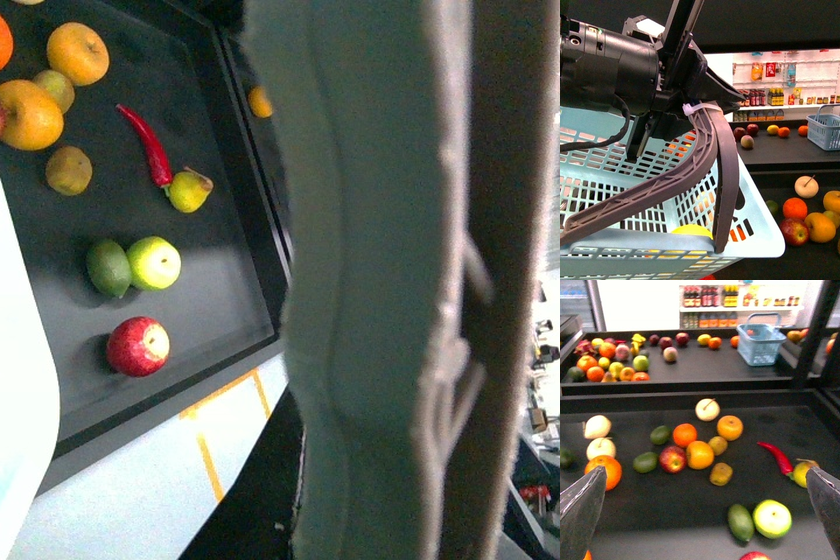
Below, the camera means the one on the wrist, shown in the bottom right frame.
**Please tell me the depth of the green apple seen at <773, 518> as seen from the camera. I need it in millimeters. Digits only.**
544

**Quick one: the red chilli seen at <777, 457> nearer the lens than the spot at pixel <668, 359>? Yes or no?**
yes

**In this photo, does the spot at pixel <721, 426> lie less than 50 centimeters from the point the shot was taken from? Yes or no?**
no

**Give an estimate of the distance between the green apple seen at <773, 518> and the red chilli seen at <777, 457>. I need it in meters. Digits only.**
0.268

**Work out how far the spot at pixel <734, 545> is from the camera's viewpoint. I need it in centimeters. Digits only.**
54.5

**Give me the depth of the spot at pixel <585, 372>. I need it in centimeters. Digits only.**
122.4

